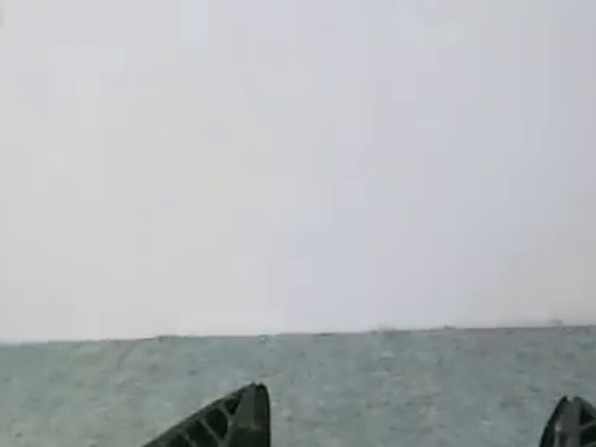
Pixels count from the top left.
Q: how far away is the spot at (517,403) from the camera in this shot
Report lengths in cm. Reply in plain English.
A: The range from the camera to the spot at (517,403) is 44.3 cm.
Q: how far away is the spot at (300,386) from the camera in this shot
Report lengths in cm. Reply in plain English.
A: The range from the camera to the spot at (300,386) is 51.1 cm.
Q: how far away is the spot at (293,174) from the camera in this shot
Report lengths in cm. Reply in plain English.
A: The range from the camera to the spot at (293,174) is 53.3 cm.
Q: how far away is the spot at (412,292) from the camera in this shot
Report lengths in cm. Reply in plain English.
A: The range from the camera to the spot at (412,292) is 54.3 cm.
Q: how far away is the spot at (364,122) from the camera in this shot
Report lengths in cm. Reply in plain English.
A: The range from the camera to the spot at (364,122) is 50.3 cm.
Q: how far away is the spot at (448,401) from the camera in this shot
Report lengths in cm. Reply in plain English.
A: The range from the camera to the spot at (448,401) is 46.0 cm.
